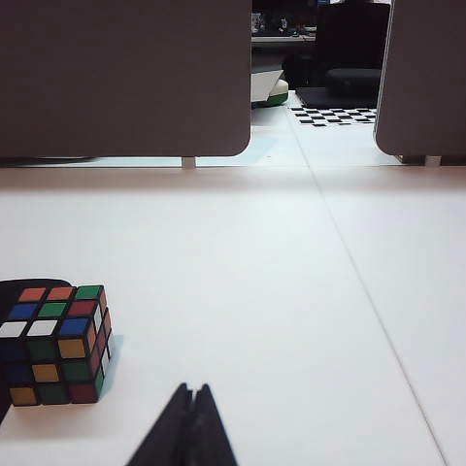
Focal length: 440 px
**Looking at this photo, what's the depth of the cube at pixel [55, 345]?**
~27.6 cm

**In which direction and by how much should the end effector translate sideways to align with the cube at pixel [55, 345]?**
left: 10.7 cm

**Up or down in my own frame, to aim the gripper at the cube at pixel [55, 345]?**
down

